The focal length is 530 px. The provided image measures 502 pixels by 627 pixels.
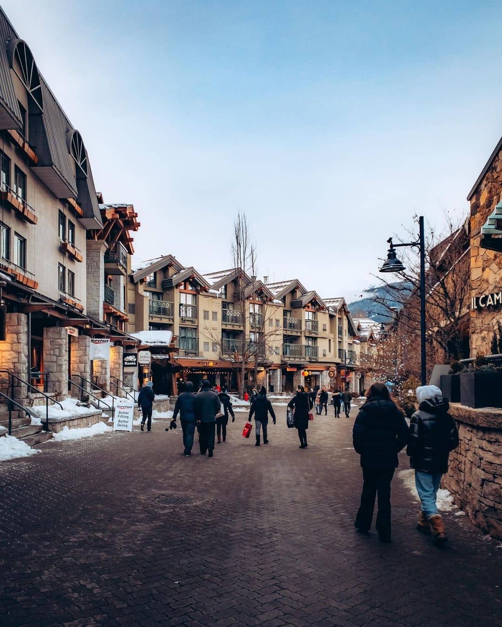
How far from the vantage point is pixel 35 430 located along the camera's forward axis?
15.1m

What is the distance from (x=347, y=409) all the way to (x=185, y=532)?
2807cm

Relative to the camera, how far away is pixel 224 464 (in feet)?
39.3

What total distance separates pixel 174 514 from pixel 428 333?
13516 millimetres

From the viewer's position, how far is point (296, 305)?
207 feet

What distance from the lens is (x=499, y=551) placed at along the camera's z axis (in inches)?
229

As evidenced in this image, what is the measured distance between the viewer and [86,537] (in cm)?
621

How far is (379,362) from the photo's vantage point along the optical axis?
29.5m

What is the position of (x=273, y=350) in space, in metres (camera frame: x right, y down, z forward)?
(2.40, 3.96, 56.44)

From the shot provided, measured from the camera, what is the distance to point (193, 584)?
4.86 m

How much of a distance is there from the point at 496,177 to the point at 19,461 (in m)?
12.9

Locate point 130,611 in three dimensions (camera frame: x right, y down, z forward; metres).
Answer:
(-0.97, 2.41, 4.28)

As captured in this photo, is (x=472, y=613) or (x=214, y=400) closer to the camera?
(x=472, y=613)

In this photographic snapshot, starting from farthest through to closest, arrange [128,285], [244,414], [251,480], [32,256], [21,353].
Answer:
[128,285]
[244,414]
[32,256]
[21,353]
[251,480]

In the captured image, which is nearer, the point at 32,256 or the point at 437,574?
the point at 437,574

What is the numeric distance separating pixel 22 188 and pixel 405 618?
2009 cm

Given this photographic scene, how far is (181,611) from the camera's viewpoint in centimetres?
429

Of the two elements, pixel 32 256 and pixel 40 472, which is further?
pixel 32 256

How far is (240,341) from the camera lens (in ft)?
176

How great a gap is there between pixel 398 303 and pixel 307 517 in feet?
48.4

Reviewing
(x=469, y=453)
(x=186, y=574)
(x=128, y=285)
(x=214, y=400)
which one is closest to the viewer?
(x=186, y=574)

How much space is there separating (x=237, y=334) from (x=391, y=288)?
1402 inches

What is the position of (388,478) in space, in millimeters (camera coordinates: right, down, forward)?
(1660, 1993, 6379)
